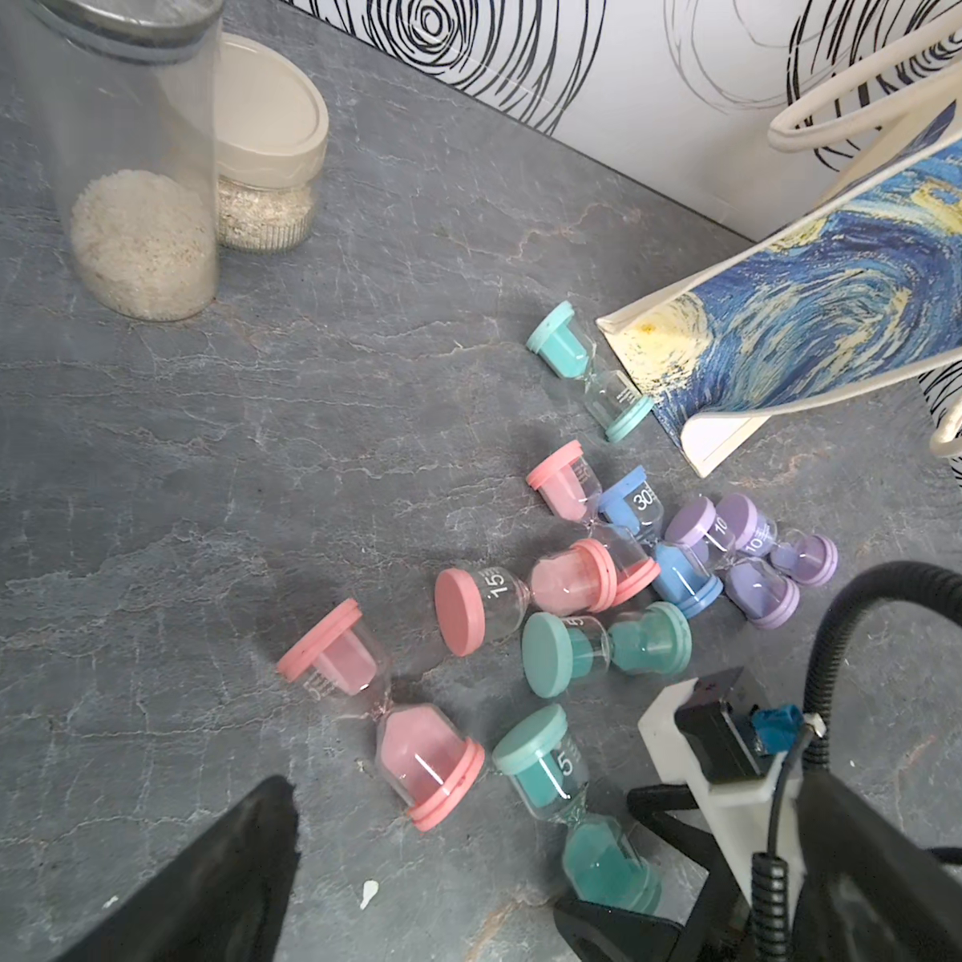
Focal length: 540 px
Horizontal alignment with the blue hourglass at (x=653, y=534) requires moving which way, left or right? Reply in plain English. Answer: To center on the blue hourglass at (x=653, y=534), the arm must translate right.
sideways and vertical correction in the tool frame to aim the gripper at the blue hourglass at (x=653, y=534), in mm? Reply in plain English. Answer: To line the gripper up with the blue hourglass at (x=653, y=534) in its own frame, it should move 80 mm right and 121 mm down.
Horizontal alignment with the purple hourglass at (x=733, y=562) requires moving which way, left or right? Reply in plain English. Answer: To center on the purple hourglass at (x=733, y=562), the arm must translate right.
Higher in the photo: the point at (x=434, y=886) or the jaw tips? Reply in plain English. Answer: In the photo, the jaw tips appear higher than the point at (x=434, y=886).
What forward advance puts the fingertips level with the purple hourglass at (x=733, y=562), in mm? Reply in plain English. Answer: In the pointing direction, the distance still to close between the jaws and the purple hourglass at (x=733, y=562) is 284 mm.
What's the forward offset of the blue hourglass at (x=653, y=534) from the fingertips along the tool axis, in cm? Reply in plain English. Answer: Along the gripper's pointing direction, the blue hourglass at (x=653, y=534) lies ahead of the fingertips by 27.7 cm.
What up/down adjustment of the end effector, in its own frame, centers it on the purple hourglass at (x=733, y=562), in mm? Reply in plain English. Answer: The up/down move of the end effector in its own frame that lines it up with the purple hourglass at (x=733, y=562) is 149 mm down.
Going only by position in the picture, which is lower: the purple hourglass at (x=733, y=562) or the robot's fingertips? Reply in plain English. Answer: In the picture, the robot's fingertips appear lower than the purple hourglass at (x=733, y=562).
